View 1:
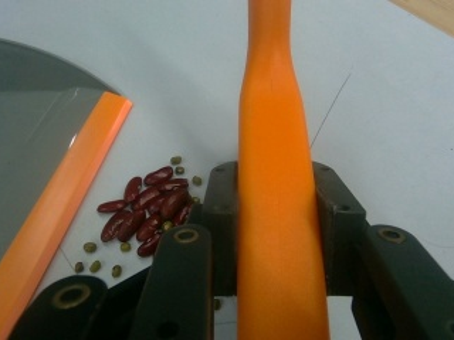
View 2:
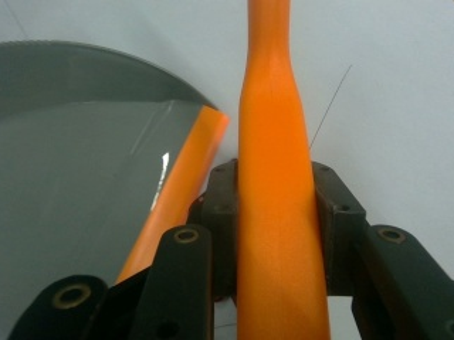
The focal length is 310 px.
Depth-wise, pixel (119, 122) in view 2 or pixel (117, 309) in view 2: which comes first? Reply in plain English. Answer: It looks like pixel (117, 309) in view 2 is nearer.
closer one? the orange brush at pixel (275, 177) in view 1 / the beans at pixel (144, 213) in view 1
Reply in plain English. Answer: The orange brush, I think.
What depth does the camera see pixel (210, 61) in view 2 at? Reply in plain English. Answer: Around 20.6 cm.
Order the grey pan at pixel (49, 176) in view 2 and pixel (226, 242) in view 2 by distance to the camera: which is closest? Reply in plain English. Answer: Pixel (226, 242) in view 2.
